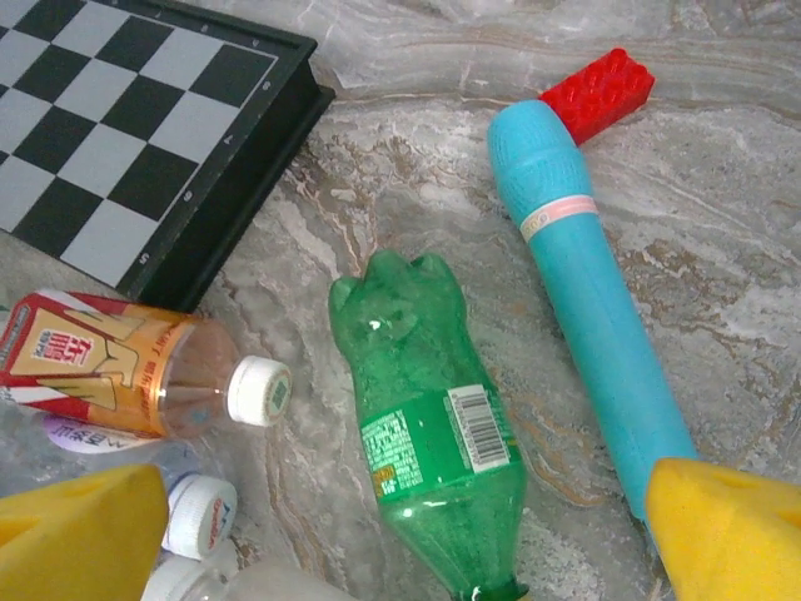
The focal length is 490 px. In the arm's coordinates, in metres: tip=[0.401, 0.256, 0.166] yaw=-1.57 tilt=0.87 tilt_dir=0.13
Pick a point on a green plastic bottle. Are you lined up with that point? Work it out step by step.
Green plastic bottle: pixel (426, 426)
Spot straight below the gripper: (445, 500)
Offset right in the image ~ -0.005 m
Offset up in the image ~ 0.025 m
Image right, in the arm's axes = (cos(yaw), sin(yaw)) = (cos(-1.57), sin(-1.57)) = (0.001, -1.000)
Image up, in the arm's axes = (-sin(yaw), cos(yaw)) = (1.000, 0.001)
Move = offset right * image right + offset up * image up = -0.005 * (0.001, -1.000) + 0.025 * (1.000, 0.001) = (0.025, 0.005) m
New position = tip + move = (0.401, 0.256) + (0.025, 0.005) = (0.426, 0.261) m
Distance to move = sqrt(0.025**2 + 0.005**2) = 0.025 m
Lined up (within 0.02 m)? 0.025 >= 0.02, so no
